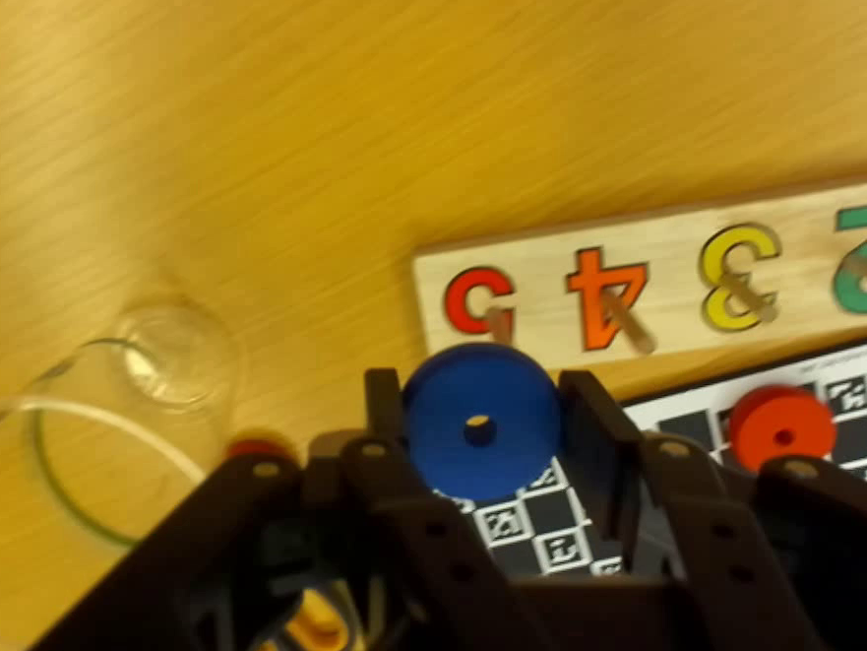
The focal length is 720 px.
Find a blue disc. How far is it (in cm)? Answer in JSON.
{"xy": [480, 393], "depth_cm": 16.4}
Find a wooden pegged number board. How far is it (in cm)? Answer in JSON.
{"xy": [835, 257], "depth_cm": 25.2}
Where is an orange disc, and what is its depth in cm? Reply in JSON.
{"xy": [782, 420], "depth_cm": 27.2}
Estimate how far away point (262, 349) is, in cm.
29.3
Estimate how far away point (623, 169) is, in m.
0.255
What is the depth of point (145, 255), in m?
0.279
